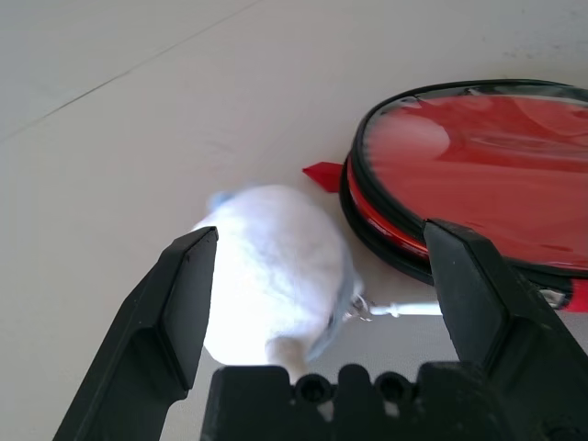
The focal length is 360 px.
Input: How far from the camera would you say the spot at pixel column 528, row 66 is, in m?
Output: 0.325 m
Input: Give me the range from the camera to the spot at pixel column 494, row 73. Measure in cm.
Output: 32.3 cm
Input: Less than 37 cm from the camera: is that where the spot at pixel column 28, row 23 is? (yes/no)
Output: No
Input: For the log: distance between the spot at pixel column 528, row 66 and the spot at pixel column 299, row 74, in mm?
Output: 211 mm
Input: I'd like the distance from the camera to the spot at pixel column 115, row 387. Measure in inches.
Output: 2.6 in
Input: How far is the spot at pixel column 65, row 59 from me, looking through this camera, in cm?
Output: 44.7 cm
